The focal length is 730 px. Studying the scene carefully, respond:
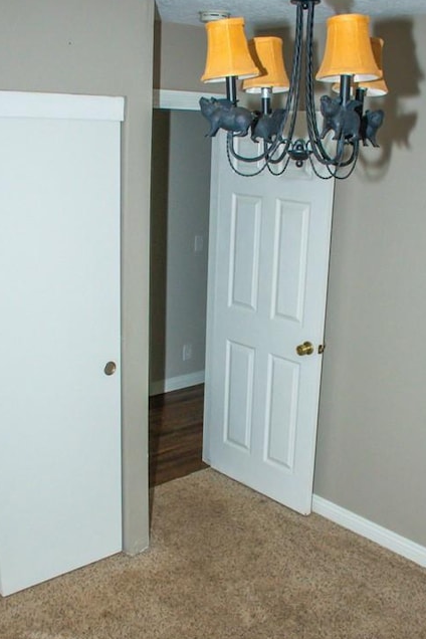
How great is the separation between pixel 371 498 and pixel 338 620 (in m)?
0.73

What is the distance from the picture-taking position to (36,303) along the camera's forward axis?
293cm

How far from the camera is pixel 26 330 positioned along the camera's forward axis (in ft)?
9.61

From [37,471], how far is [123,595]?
64 cm

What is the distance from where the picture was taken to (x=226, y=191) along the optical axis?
3.92 metres

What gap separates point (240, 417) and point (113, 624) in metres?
1.45

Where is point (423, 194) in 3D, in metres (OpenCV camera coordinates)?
(0.91, -0.54, 3.16)

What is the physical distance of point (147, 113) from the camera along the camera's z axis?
303 centimetres

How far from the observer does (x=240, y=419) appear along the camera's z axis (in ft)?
13.4

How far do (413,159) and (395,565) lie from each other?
6.09ft

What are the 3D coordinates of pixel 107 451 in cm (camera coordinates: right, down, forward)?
(-48, 59, 327)

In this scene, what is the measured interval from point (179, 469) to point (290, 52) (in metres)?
2.39

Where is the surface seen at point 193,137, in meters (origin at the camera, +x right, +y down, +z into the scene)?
(-0.14, -1.30, 5.18)

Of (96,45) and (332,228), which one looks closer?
(96,45)

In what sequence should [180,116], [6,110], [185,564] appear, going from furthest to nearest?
[180,116]
[185,564]
[6,110]

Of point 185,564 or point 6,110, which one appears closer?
point 6,110

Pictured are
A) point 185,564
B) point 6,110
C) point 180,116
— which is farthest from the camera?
point 180,116

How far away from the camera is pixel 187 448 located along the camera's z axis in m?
4.57

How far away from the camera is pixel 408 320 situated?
329cm

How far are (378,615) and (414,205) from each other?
1.75 meters

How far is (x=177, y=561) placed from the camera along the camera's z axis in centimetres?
338

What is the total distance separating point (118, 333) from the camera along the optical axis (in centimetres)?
319

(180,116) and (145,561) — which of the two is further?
(180,116)
